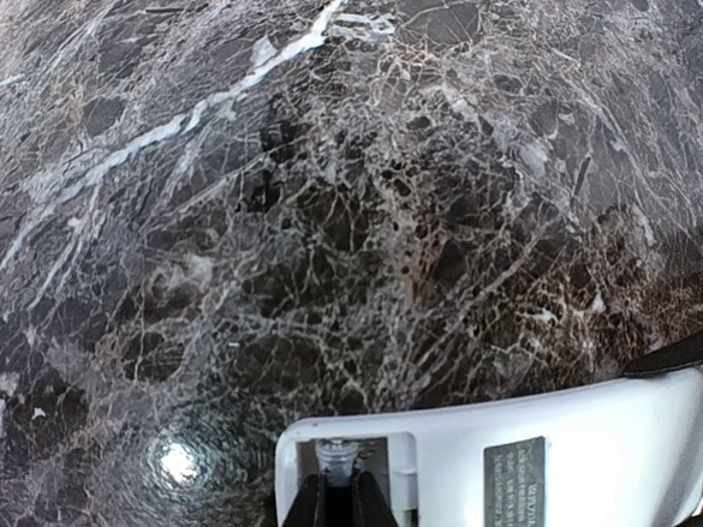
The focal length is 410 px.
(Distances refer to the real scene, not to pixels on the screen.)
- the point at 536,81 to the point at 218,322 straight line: 0.134m
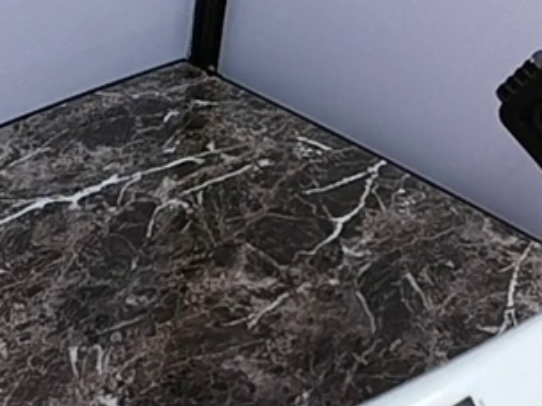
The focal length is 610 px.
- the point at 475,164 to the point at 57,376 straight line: 0.485m
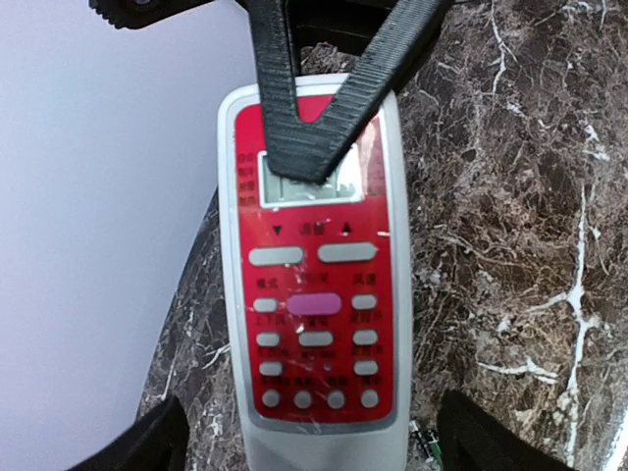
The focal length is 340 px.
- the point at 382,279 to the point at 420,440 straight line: 0.247m
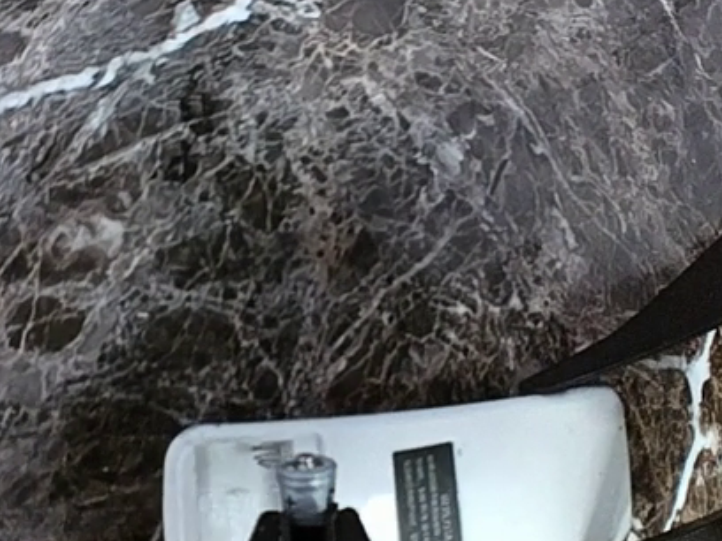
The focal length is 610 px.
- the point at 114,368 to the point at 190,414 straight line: 0.022m
